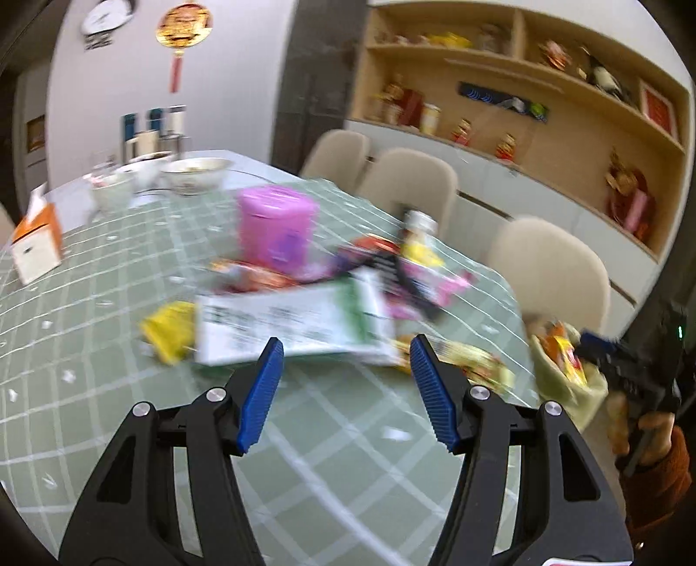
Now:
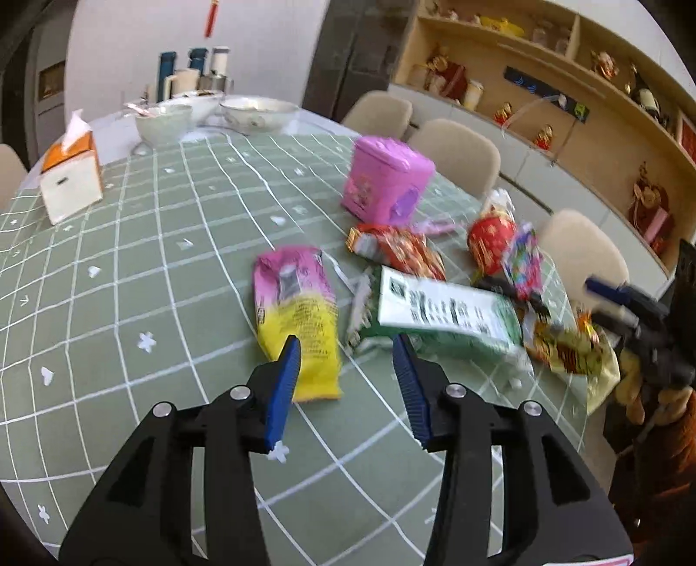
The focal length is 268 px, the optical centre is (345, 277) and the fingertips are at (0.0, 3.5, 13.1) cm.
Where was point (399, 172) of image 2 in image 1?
[270, 220]
